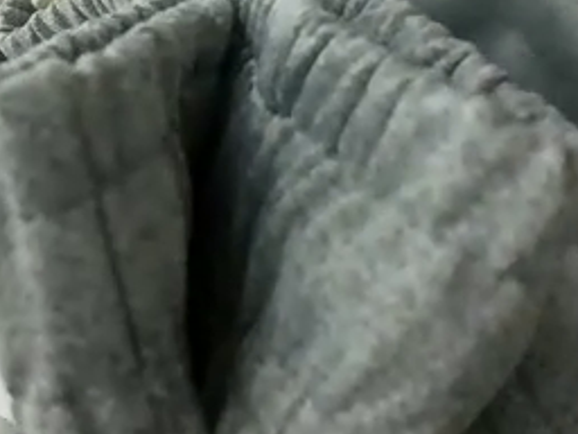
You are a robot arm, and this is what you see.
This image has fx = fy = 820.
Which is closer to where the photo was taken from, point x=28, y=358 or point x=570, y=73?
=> point x=28, y=358
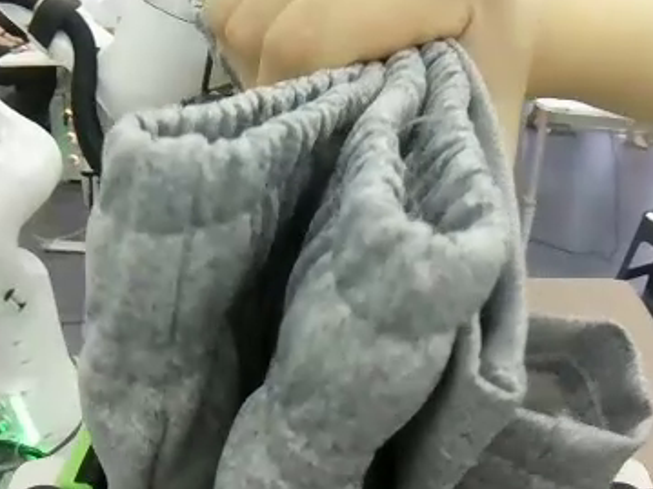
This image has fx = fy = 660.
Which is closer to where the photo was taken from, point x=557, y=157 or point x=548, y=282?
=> point x=548, y=282
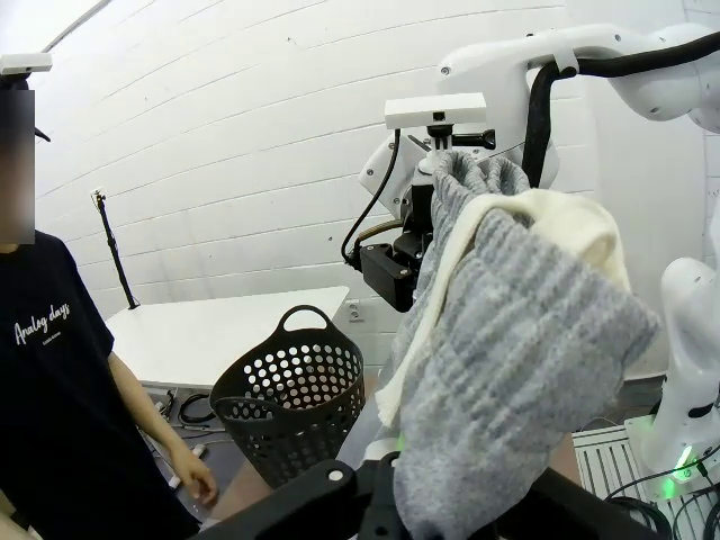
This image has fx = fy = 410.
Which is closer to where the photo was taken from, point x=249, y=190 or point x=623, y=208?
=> point x=623, y=208
